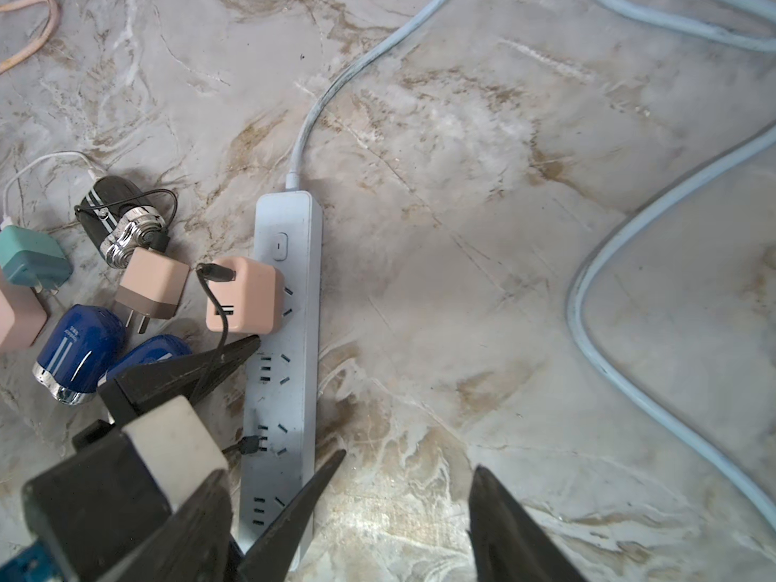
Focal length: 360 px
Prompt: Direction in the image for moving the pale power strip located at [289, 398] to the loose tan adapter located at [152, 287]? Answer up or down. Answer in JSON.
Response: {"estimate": "up"}

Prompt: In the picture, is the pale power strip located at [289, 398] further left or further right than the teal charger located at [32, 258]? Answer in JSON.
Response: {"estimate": "right"}

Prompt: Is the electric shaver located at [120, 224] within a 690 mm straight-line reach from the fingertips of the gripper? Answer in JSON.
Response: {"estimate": true}

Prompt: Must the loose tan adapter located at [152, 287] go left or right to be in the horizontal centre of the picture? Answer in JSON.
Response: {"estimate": "right"}

